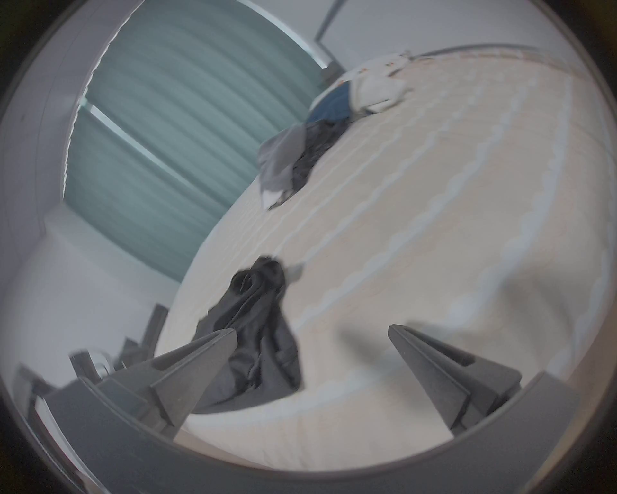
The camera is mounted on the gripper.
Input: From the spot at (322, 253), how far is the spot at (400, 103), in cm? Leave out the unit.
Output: 39.7
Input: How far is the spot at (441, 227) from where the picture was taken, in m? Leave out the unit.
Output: 0.115
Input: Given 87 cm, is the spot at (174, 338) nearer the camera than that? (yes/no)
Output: yes
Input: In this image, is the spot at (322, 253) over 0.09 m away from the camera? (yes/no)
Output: yes
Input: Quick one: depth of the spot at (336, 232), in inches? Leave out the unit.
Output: 8.3
